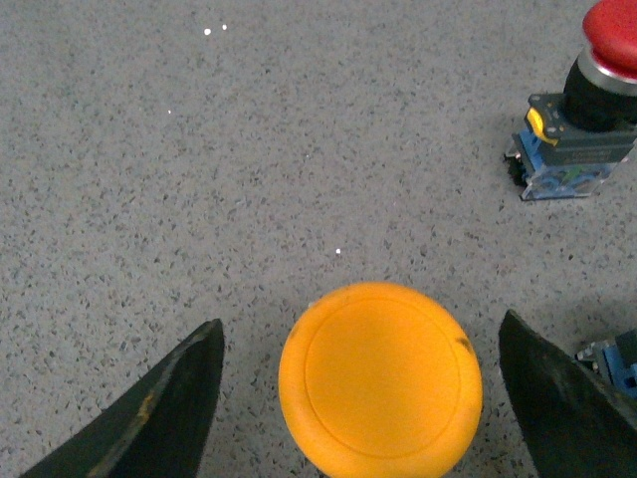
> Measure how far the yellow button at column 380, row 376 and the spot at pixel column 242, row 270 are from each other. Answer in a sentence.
They're about 4.0 inches apart.
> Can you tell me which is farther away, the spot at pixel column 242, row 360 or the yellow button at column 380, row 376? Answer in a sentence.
The spot at pixel column 242, row 360 is the more distant one.
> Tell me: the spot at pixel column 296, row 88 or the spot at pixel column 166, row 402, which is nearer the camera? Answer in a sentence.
It's the spot at pixel column 166, row 402.
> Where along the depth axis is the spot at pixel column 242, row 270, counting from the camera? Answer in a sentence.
It's 6.5 inches away.
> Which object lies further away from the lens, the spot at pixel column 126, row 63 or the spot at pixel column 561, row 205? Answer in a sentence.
The spot at pixel column 126, row 63 sits farther back.
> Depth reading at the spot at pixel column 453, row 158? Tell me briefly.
Roughly 7.7 inches.
